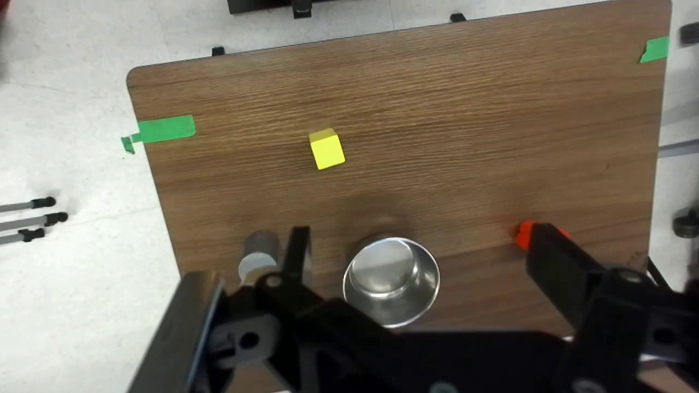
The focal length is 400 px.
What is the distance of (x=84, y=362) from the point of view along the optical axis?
1.314 meters

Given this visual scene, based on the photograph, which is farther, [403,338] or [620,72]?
[620,72]

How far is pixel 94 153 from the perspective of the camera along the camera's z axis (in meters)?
1.125

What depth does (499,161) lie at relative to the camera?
513mm

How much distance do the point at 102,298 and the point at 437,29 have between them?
4.230 ft

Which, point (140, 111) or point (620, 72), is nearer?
point (140, 111)

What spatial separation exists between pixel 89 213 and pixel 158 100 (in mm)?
925

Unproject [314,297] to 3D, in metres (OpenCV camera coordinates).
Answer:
(-0.009, 0.025, 0.102)

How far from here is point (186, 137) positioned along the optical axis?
1.503 feet

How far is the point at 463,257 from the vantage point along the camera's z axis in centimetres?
54.8

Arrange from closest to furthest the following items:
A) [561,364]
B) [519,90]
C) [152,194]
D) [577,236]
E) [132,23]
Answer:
1. [561,364]
2. [519,90]
3. [577,236]
4. [132,23]
5. [152,194]

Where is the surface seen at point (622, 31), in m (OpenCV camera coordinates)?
(0.326, -0.200, 0.481)

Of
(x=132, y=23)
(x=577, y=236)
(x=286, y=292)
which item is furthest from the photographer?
(x=132, y=23)

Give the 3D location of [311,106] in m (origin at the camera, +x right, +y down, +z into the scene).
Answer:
(-0.046, -0.106, 0.465)

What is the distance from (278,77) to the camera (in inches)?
17.80

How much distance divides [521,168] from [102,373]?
1.466 m

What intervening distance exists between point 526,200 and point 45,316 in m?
1.428

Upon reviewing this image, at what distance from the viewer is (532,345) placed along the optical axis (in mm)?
92

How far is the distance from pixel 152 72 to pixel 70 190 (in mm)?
927

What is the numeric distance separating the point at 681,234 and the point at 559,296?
5.439ft

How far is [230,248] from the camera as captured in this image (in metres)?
0.501

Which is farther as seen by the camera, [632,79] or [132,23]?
[132,23]

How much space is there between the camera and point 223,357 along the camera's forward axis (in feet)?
0.362
